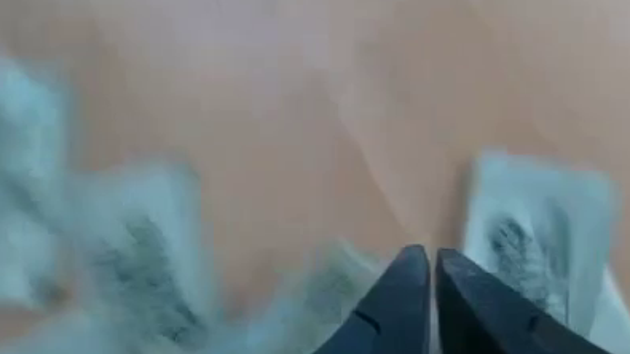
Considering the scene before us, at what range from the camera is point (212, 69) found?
142mm

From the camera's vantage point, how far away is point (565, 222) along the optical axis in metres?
0.12

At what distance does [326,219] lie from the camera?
132mm

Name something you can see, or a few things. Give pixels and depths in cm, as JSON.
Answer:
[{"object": "sachet", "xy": [539, 249], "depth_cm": 12.1}]

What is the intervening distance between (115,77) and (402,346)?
0.375 ft

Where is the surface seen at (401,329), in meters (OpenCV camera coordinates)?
(0.012, 0.021, 0.069)

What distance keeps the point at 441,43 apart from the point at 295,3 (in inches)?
1.58

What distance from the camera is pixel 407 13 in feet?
0.44

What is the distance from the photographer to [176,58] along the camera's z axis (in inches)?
5.67

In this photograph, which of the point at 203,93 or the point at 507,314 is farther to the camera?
the point at 203,93

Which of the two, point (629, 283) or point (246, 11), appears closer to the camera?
point (629, 283)

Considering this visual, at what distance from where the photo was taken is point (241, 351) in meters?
0.13

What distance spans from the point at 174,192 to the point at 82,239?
0.03 m

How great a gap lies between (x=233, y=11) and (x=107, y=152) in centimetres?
5.0

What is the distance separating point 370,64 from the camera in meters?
0.14

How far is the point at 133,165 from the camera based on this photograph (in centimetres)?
14.3

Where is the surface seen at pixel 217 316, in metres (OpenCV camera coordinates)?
(-0.024, 0.035, 0.134)

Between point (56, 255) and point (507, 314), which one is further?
point (56, 255)
